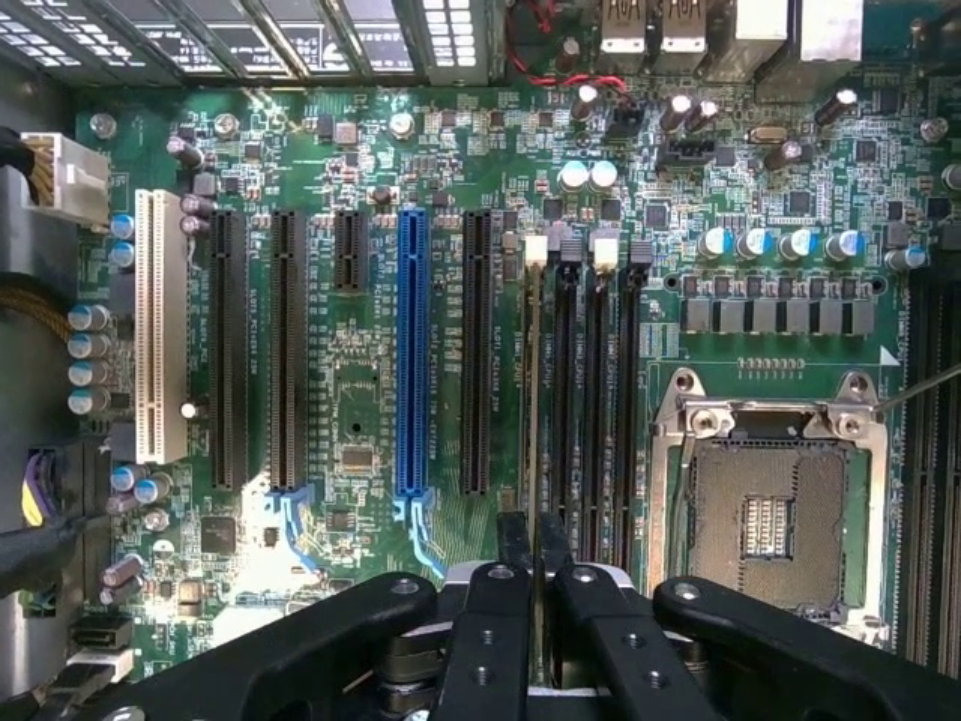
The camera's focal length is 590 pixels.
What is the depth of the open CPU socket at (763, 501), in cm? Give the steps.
Physical size ≈ 7.7 cm
Opposite edges: (650, 498), (885, 506)
Apparent size = √((885 − 650)² + (506 − 498)²) = 235 px
Depth = focal length × physical size ÷ apparent size = 590 × 7.7 ÷ 235 = 19.3 cm
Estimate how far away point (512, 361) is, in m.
0.193
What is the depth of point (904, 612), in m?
0.193
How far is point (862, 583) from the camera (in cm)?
19.2
